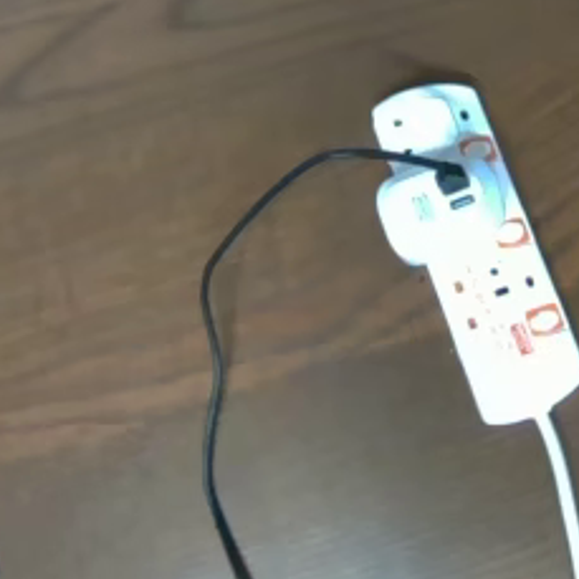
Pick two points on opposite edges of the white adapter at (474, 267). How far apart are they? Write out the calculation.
Actual size ≈ 20.7 cm
Opposite edges: (403, 91), (535, 416)
Size in pixels = sqrt((535 - 403)^2 + (416 - 91)^2) = 351 px
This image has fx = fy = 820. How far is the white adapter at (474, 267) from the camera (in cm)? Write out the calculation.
Depth = focal length * actual size / size in pixels = 820 * 20.7 / 351 = 48.4 cm
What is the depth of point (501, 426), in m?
0.483
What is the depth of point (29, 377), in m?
0.525
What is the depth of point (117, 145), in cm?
55.2
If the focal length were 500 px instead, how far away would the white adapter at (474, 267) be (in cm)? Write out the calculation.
Depth = focal length * actual size / size in pixels = 500 * 20.7 / 351 = 29.5 cm
